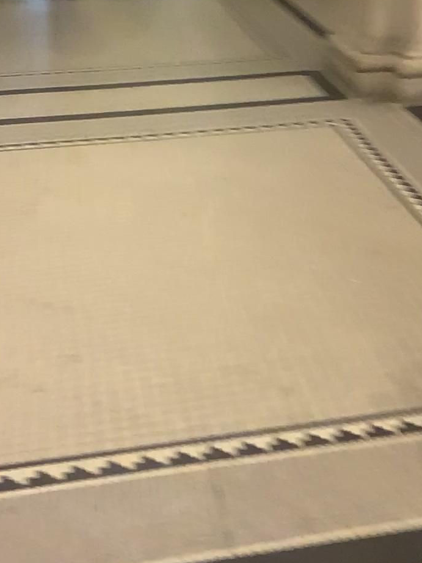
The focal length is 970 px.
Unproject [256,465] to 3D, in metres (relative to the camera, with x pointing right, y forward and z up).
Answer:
(0.11, 2.28, -0.43)

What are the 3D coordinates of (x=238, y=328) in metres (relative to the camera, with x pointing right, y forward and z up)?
(0.08, 2.90, -0.14)

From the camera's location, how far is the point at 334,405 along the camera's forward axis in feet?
8.21

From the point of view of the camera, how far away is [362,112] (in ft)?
16.0

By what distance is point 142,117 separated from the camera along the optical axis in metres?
4.94

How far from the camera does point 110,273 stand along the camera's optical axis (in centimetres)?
328

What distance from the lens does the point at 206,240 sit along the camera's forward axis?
349 centimetres

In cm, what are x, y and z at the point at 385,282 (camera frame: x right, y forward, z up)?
(56, 313, 0)

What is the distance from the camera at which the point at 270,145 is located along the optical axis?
4466mm

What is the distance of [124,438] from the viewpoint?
241cm

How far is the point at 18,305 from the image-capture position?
3103mm

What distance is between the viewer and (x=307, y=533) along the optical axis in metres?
2.06
